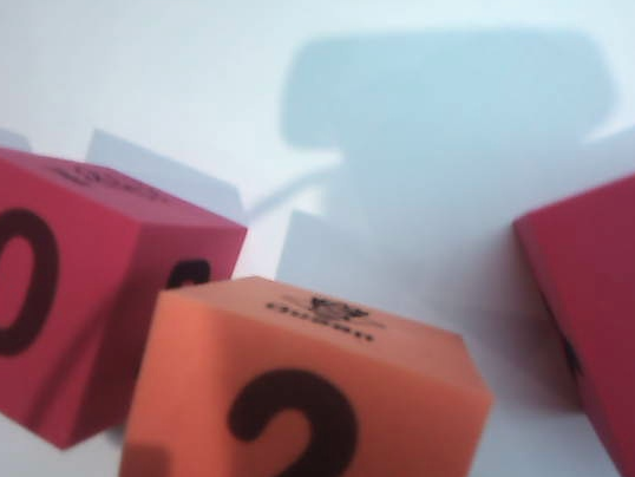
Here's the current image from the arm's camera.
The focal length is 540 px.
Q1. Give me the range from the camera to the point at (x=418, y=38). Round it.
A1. 0.14 m

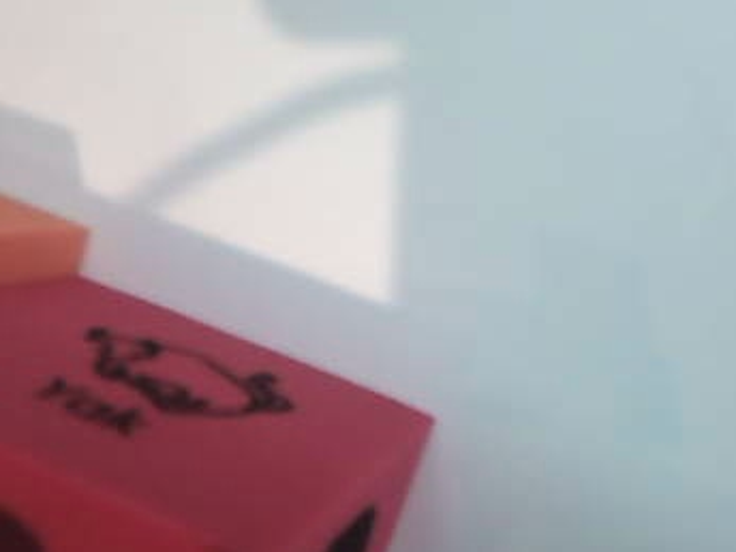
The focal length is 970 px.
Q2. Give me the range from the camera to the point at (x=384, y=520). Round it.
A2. 0.11 m

